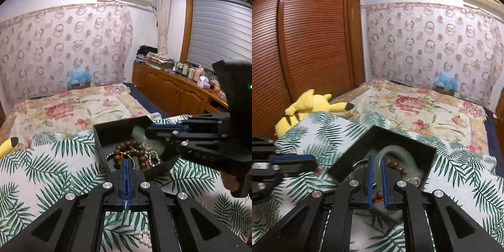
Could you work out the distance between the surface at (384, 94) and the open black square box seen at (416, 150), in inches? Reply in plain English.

About 41 in apart.

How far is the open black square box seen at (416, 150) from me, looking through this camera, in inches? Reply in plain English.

I'd say 8 in.

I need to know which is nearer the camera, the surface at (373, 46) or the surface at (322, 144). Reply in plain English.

The surface at (322, 144) is nearer the lens.

